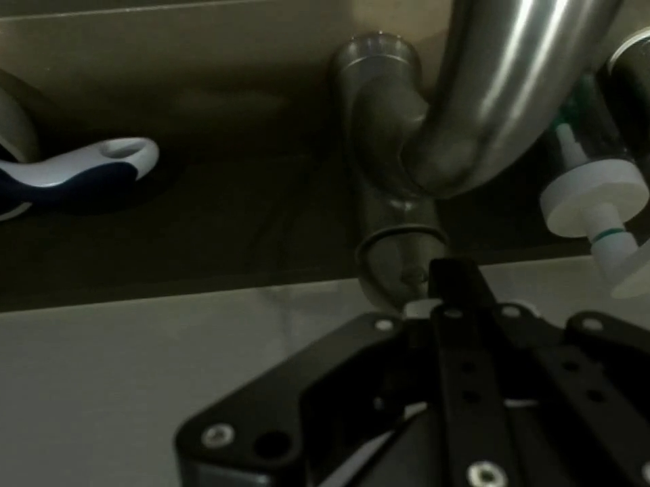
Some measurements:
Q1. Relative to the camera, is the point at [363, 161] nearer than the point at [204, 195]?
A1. Yes.

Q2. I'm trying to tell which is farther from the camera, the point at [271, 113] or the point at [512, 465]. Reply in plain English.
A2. That's the point at [271, 113].

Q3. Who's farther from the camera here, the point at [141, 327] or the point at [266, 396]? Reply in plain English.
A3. the point at [141, 327]

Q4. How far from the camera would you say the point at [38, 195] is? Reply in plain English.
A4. Somewhere near 32.1 cm.

